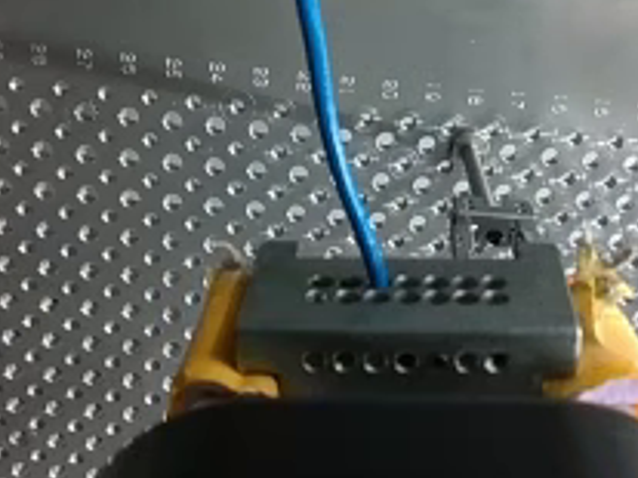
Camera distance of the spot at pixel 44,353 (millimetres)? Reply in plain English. Looking through the camera, the spot at pixel 44,353 is about 492 millimetres away.
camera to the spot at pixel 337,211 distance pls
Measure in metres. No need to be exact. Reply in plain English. The spot at pixel 337,211 is at a depth of 0.45 metres.
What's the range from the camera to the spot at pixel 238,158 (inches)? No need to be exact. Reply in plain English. Relative to the camera, the spot at pixel 238,158 sits at a depth of 18 inches.
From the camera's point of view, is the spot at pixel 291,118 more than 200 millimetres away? yes
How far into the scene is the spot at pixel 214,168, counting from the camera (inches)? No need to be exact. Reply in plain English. The spot at pixel 214,168 has a depth from the camera of 18 inches.
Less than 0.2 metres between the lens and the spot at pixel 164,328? no
